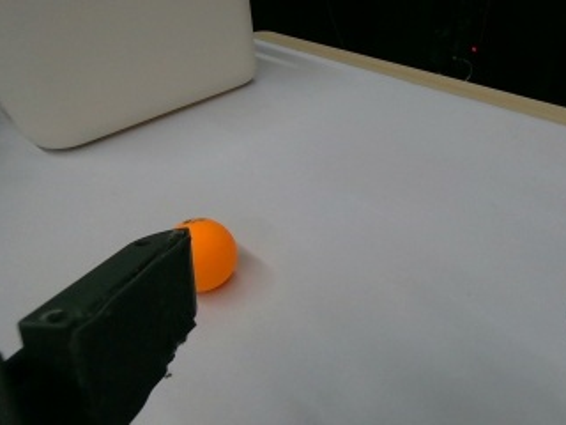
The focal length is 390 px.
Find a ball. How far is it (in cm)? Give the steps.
Pixel: (207, 254)
Edges: (203, 218), (221, 286)
Size in pixels = sqrt((221 - 203)^2 + (286 - 218)^2) = 70 px
Real size ≈ 3.8 cm
Distance from the camera = focal length * real size / size in pixels = 390 * 3.8 / 70 = 21.2 cm
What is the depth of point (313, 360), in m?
0.18
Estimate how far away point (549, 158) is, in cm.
32.3
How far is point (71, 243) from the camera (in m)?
0.25
